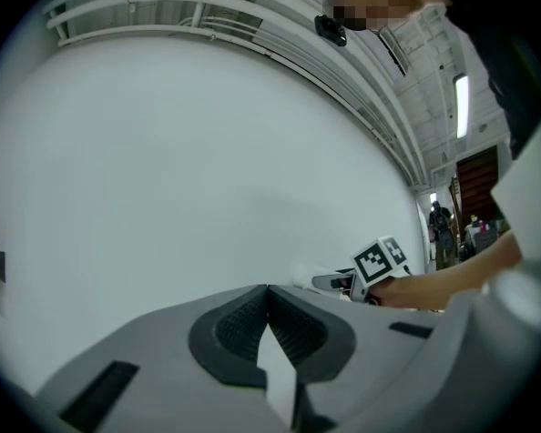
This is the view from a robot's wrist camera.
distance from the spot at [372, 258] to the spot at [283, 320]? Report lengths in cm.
21.2 centimetres
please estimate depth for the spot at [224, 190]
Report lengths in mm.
374 millimetres
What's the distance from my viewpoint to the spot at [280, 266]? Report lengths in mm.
398 millimetres
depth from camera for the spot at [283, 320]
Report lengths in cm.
8.3 centimetres
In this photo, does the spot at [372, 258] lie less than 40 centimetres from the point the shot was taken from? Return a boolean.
True
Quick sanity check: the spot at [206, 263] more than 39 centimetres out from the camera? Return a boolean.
False
